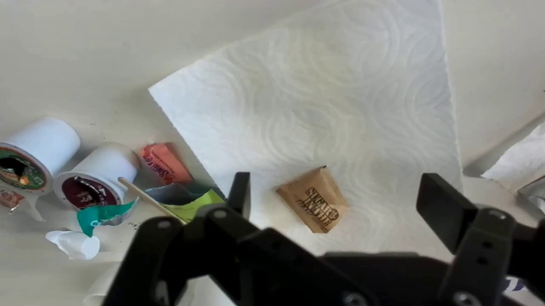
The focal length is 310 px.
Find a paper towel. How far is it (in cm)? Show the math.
Position in the image: (319, 106)
Edges: (177, 130), (455, 130)
Span in the image = 455 − 177 = 278 px
Actual span ≈ 18.9 cm
Distance from the camera = focal length × actual span ÷ span in the image = 310 × 18.9 ÷ 278 = 21.1 cm
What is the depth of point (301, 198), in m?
0.25
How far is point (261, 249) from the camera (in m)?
0.09
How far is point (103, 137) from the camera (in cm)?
25.7
